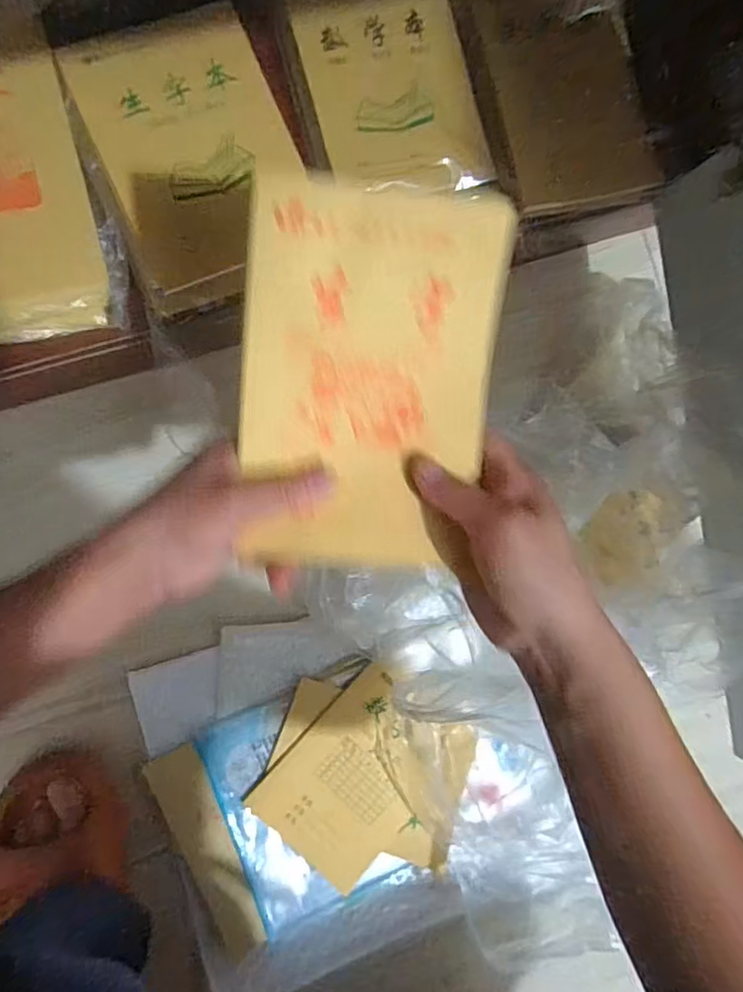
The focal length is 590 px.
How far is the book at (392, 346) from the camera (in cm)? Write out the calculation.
Edge pixels: (375, 188), (375, 568)
Real size ≈ 19.7 cm
Size in the image = 568 − 188 = 380 px
Depth = focal length × real size ÷ size in the image = 590 × 19.7 ÷ 380 = 30.6 cm
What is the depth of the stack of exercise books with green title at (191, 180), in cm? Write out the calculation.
Edge pixels: (139, 27), (240, 293)
Real size ≈ 19.9 cm
Size in the image = √((240 − 139)² + (293 − 27)²) = 285 px
Depth = focal length × real size ÷ size in the image = 590 × 19.9 ÷ 285 = 41.2 cm
